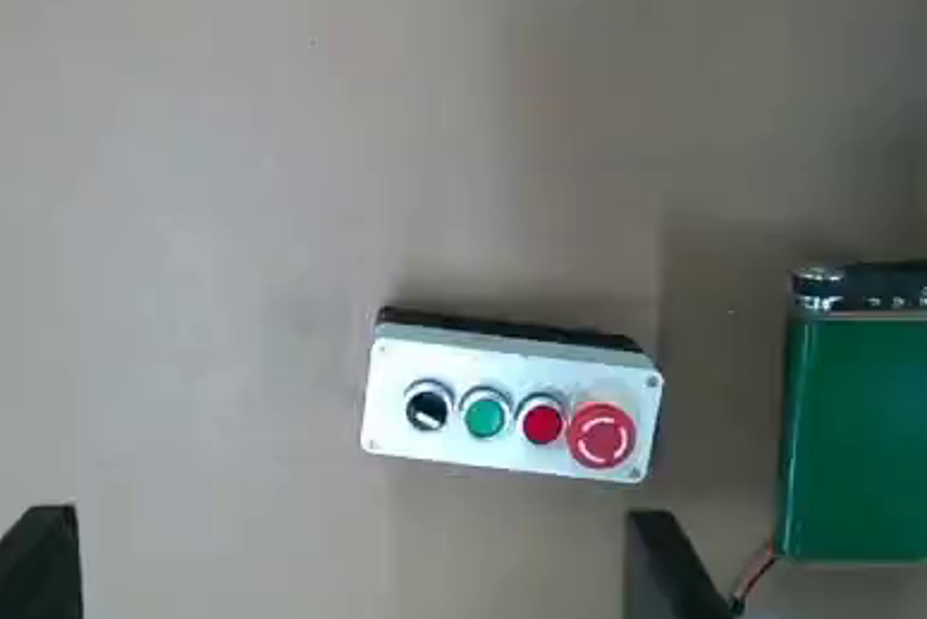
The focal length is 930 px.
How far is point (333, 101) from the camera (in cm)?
57.3
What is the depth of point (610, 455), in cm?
52.2
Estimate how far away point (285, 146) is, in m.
0.58
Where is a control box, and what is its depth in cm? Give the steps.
Location: (464, 390)
Endpoints: (369, 380), (657, 412)
Span in pixels = √((657 − 369)² + (412 − 380)²) = 290 px
Real span ≈ 16.8 cm
Distance from the camera = focal length × real span / span in pixels = 930 × 16.8 / 290 = 53.9 cm
